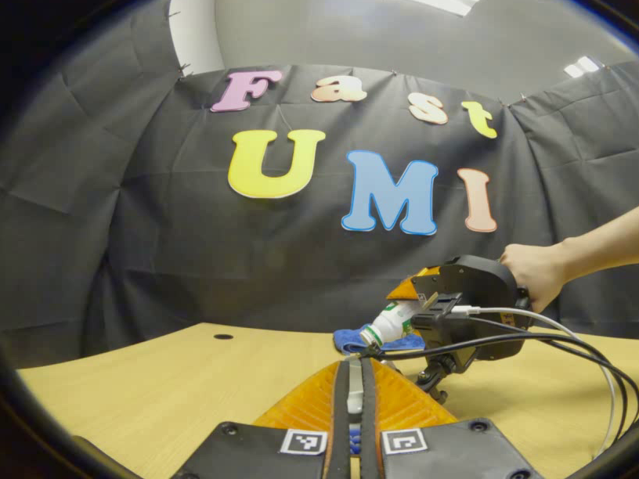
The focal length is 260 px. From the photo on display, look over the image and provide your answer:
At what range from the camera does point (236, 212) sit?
0.844 m

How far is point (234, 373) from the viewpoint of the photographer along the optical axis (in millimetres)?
398

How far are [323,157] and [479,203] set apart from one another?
0.644 metres

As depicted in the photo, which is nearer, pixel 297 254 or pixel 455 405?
pixel 455 405

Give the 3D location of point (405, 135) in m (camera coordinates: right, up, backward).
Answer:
(0.328, 0.483, -0.899)

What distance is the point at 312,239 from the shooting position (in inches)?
32.78

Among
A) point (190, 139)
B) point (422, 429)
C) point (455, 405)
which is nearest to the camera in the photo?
point (422, 429)

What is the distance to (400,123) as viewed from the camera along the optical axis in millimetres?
910

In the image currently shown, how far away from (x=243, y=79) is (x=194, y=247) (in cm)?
93.7

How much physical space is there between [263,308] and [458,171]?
94.3cm

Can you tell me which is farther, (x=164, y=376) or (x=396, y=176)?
(x=396, y=176)

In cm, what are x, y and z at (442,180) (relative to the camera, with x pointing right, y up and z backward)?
(46.6, 26.8, -86.8)

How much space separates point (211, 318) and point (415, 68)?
175.0cm

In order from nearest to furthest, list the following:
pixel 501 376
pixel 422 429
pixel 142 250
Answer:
pixel 422 429 < pixel 501 376 < pixel 142 250

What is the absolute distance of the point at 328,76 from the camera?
0.973 metres

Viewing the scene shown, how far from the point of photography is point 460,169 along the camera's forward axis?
87.6cm

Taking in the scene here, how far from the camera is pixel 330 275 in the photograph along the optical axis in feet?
2.678

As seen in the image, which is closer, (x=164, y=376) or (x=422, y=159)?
(x=164, y=376)

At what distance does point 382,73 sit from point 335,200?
860 millimetres

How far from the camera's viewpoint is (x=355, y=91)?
3.113 feet

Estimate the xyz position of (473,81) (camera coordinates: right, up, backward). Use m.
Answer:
(0.894, 1.171, -1.042)

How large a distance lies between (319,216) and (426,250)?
393mm

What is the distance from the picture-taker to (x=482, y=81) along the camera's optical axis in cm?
103.8
